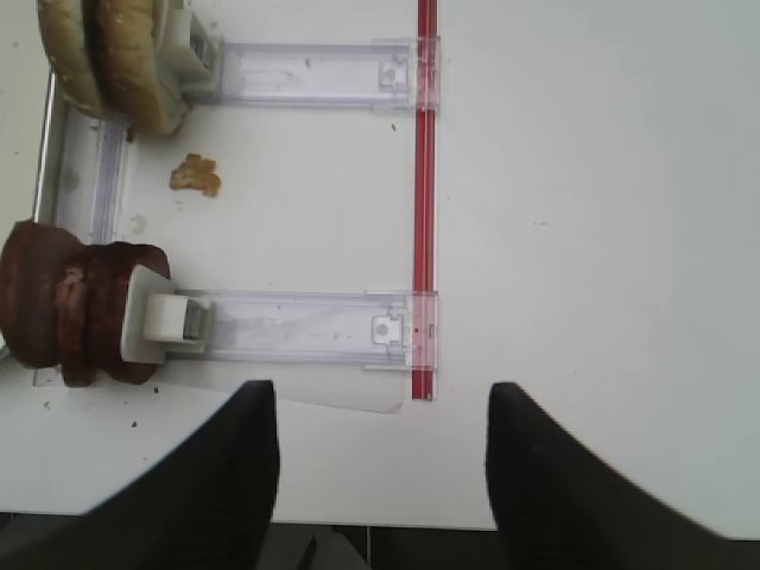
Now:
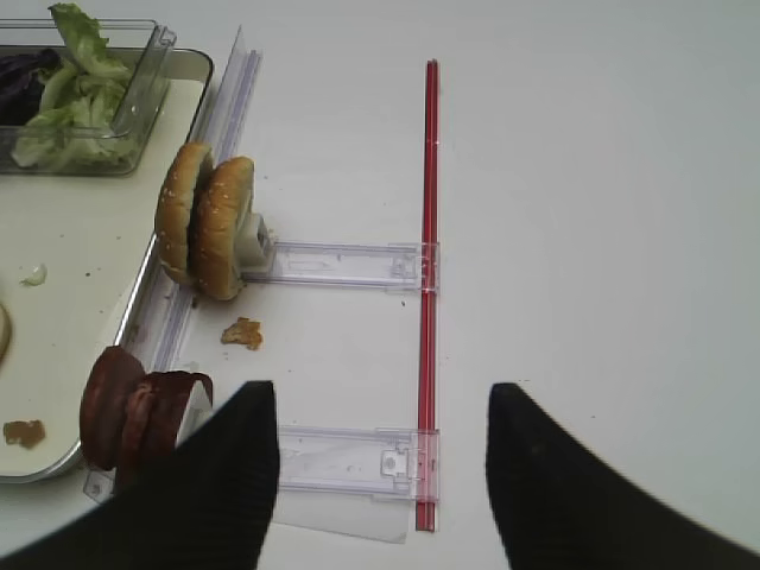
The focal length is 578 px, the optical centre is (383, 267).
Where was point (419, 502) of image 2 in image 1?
[416, 371]
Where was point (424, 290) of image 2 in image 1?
[420, 108]
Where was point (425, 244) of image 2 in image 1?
[422, 38]
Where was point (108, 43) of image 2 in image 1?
out of view
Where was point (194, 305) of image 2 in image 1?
[129, 139]
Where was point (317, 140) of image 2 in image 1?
out of view
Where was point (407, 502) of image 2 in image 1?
[402, 371]
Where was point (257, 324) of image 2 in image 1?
[211, 164]
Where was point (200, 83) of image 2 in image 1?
out of view
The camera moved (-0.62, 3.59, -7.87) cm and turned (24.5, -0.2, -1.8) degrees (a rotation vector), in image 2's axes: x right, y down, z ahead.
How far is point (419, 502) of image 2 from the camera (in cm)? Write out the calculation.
Match in image 1: (416, 371)
Lens distortion: small
With the camera's turn undone = (416, 371) rotated by (-24.5, 0.2, 1.8) degrees = (416, 669)
Shift in y = 669 - 502 = 167 px
Pixels from centre = 669 - 267 = 402 px
Depth = (focal length * move down - pixels from centre * move ahead) / shift = (578 * 3.59 - 402 * (-7.87)) / 167 = (2075.02 - (-3163.74)) / 167 = 5238.76 / 167 = 31.4 cm
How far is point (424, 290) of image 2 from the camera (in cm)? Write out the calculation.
Match in image 1: (420, 108)
Lens distortion: small
With the camera's turn undone = (420, 108) rotated by (-24.5, 0.2, 1.8) degrees = (422, 361)
Shift in y = 361 - 290 = 71 px
Pixels from centre = 361 - 267 = 94 px
Depth = (focal length * move down - pixels from centre * move ahead) / shift = (578 * 3.59 - 94 * (-7.87)) / 71 = (2075.02 - (-739.78)) / 71 = 2814.8 / 71 = 39.6 cm
